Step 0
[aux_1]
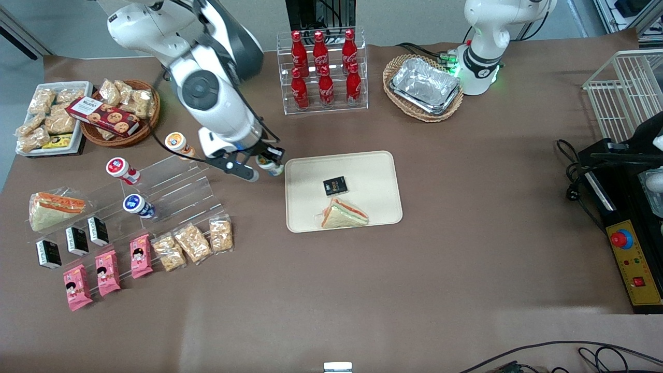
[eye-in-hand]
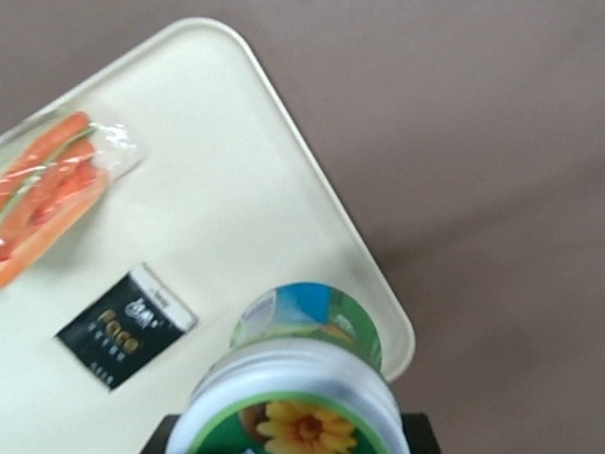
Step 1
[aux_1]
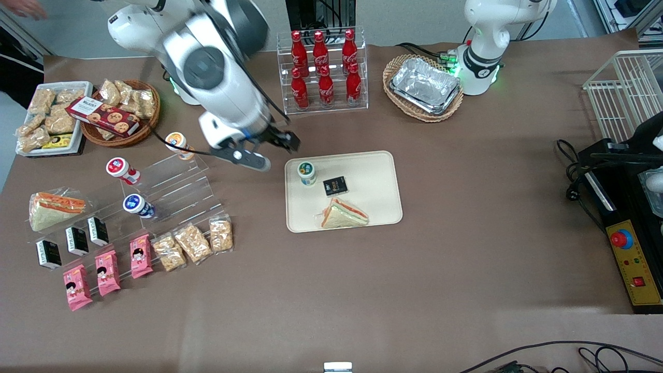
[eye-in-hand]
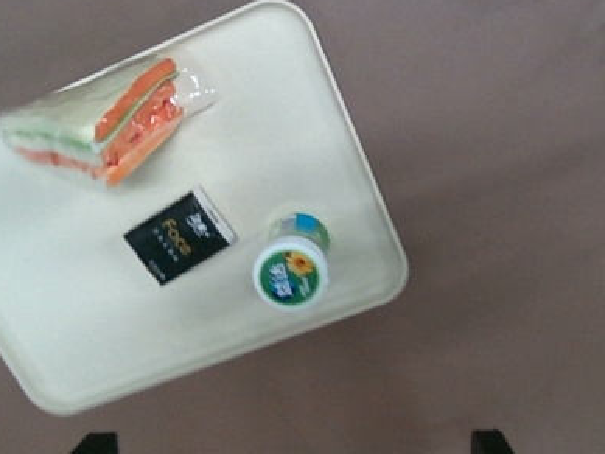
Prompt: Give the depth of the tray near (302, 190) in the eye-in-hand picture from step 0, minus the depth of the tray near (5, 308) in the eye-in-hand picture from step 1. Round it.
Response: -18cm.

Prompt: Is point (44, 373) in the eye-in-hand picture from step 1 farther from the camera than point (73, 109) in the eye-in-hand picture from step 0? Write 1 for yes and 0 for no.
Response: 1

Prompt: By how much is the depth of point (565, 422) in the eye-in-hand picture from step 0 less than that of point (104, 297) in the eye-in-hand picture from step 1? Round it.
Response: 14cm.

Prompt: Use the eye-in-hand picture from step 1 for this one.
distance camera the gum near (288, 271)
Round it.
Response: 44cm.

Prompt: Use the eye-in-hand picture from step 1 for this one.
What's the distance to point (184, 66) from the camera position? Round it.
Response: 48cm.

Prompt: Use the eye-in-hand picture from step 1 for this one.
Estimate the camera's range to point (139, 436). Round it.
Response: 60cm.

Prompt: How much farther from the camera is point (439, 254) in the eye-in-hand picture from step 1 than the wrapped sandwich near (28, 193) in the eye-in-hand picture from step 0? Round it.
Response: 17cm.

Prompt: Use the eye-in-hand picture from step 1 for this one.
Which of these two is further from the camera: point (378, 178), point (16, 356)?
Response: Point (16, 356).

